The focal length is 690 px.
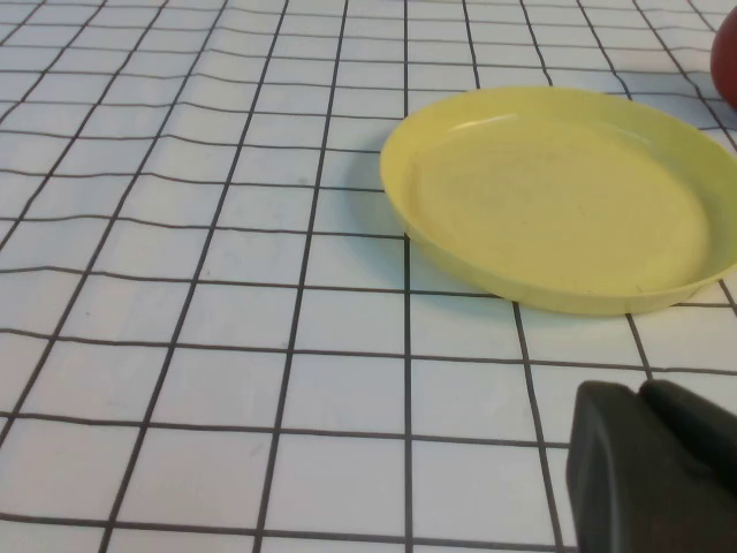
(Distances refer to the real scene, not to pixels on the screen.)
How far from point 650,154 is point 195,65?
295 mm

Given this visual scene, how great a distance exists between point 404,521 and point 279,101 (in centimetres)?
29.4

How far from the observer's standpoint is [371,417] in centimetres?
25.7

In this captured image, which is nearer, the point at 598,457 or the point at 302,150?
the point at 598,457

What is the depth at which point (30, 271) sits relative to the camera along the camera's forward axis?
315 mm

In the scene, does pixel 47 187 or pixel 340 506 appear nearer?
pixel 340 506

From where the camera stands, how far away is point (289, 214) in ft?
1.150

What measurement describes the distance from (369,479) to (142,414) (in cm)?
8.7

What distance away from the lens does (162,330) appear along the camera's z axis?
0.289m

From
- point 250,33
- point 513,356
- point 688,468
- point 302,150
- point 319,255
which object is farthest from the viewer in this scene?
point 250,33

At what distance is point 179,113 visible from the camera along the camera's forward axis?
1.390ft

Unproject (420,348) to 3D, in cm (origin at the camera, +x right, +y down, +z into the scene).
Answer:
(2.3, 2.5, 28.3)

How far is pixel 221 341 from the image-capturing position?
285 millimetres

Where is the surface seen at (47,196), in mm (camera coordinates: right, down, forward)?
(-161, -46, 358)

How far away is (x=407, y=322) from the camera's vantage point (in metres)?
0.294

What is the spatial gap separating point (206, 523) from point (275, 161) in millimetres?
218

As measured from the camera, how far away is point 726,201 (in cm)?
34.7

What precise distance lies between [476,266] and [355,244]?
66 mm

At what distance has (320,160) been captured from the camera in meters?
0.389

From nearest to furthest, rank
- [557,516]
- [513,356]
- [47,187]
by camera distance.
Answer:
[557,516]
[513,356]
[47,187]

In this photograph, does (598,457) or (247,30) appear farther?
(247,30)

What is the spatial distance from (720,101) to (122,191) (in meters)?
0.367

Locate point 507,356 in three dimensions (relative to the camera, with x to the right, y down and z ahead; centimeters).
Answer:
(5.8, 2.8, 28.1)
